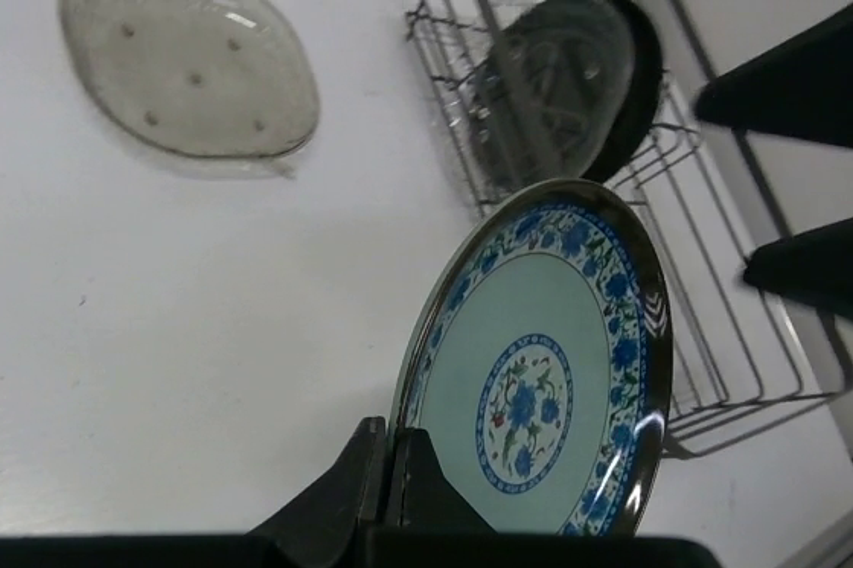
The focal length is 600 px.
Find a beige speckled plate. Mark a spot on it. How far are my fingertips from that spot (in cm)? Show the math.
Where the fingertips would meet: pixel (395, 438), depth ~ 14.9 cm
Beige speckled plate: pixel (204, 79), depth ~ 37.1 cm
Forward = object depth - fingertip depth = 37.1 - 14.9 = 22.2 cm
Right of the fingertips ~ -12.9 cm
Down from the fingertips ~ -19.9 cm
Total distance = sqrt(forward**2 + right**2 + down**2) = sqrt(22.2**2 + (-12.9)**2 + (-19.9)**2) = 32.5 cm
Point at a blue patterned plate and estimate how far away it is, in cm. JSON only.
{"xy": [536, 369], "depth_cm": 20.0}
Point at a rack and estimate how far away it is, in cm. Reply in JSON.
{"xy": [744, 373], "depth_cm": 57.2}
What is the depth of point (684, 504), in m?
0.471
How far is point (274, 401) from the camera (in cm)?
32.5
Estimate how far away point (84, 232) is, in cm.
30.4
